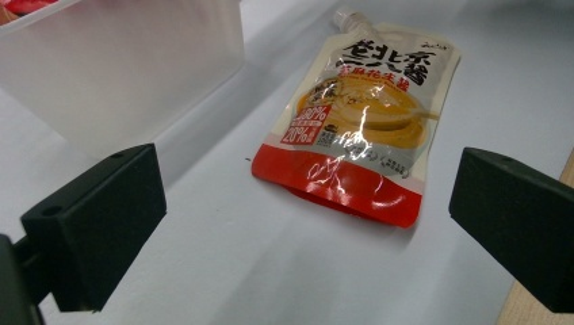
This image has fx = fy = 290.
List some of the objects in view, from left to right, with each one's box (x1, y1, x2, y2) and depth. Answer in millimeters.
1. white plastic bin: [0, 0, 244, 157], 146 mm
2. sauce pouch: [252, 7, 460, 228], 156 mm

